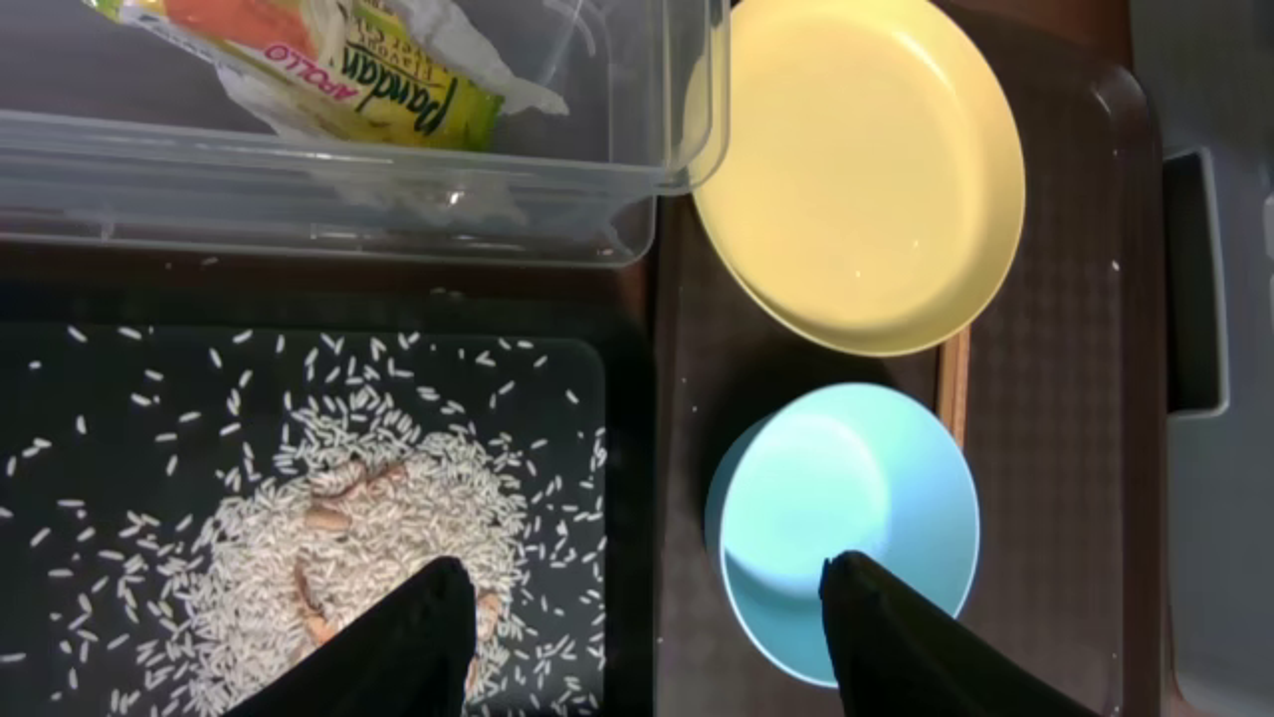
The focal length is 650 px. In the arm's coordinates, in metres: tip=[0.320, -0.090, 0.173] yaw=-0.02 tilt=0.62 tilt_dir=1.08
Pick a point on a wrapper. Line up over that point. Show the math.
Wrapper: at (359, 60)
Spot straight below the gripper: (503, 479)
Error right in the picture: about -0.058 m
Error up in the picture: about 0.146 m
Picture right, in the arm's axes = (cos(yaw), sin(yaw)) = (cos(-0.02), sin(-0.02)) = (1.000, -0.020)
Picture up, in the arm's axes = (-sin(yaw), cos(yaw)) = (0.020, 1.000)
Move = error right * picture right + error up * picture up = -0.058 * (1.000, -0.020) + 0.146 * (0.020, 1.000) = (-0.055, 0.147) m
Target = tip + move = (0.320, -0.090) + (-0.055, 0.147) = (0.265, 0.057) m
Length of the move = sqrt((-0.055)^2 + 0.147^2) = 0.157 m
Already lined up (within 0.02 m)? 0.157 >= 0.02, so no
